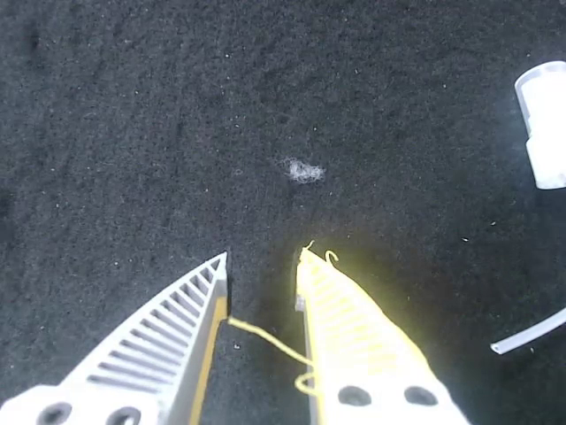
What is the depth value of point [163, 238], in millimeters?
156
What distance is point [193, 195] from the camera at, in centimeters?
15.9
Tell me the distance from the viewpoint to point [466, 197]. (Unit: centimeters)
15.0
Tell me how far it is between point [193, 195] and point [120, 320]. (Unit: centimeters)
5.4
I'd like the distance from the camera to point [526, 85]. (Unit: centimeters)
15.0
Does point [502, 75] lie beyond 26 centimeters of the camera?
no
